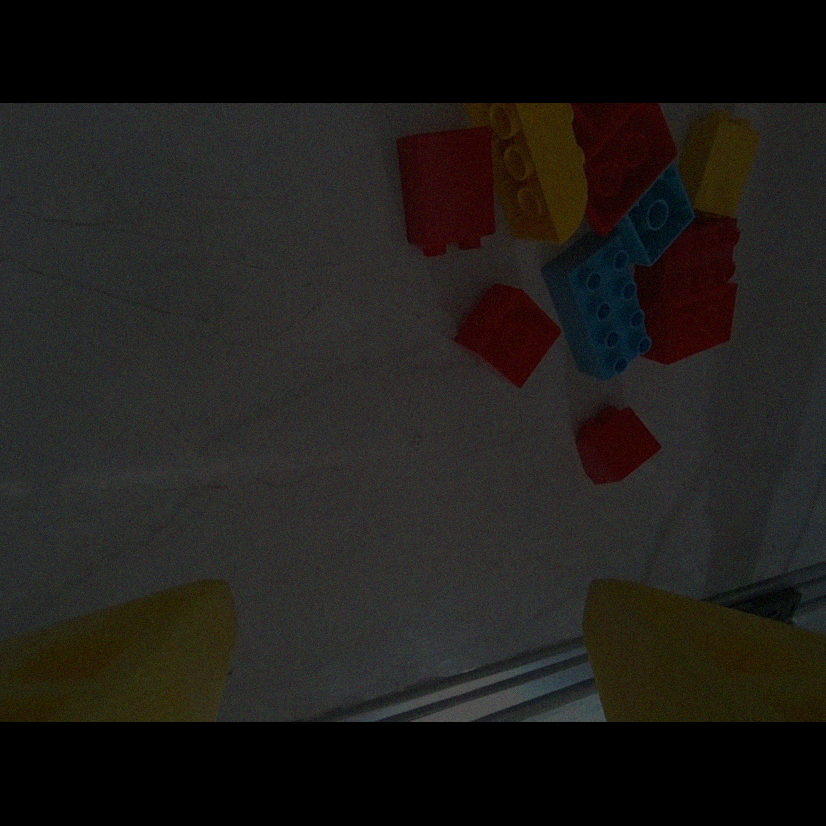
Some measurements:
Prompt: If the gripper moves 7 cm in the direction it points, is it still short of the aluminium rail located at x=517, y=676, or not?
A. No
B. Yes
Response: B. Yes

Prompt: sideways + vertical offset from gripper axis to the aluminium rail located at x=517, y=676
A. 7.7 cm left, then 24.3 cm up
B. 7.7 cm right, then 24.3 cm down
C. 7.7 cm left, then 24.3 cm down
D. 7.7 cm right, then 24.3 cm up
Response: B. 7.7 cm right, then 24.3 cm down

